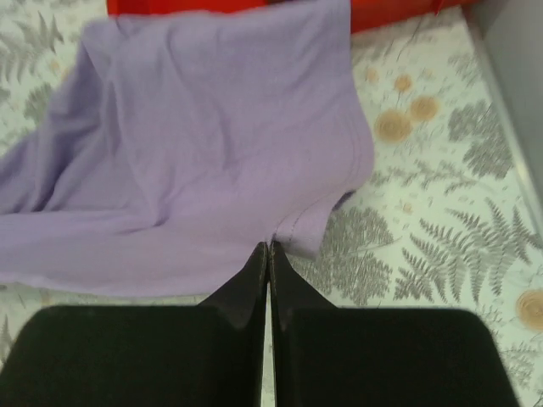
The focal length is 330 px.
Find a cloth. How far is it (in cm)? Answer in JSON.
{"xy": [200, 136], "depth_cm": 33.7}
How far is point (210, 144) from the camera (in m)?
0.34
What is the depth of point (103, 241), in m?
0.34
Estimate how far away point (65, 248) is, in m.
0.34
